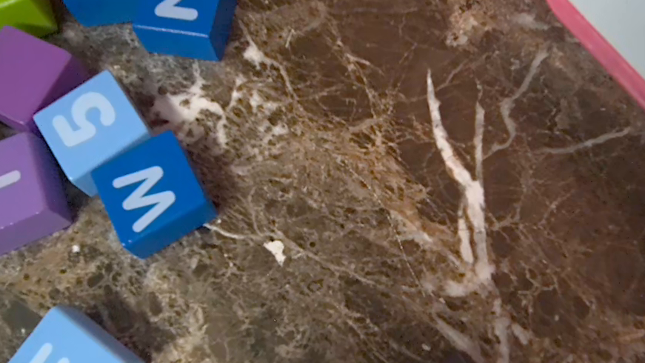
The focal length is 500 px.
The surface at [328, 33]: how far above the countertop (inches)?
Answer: 0.0 in
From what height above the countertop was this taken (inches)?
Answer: 6.6 in
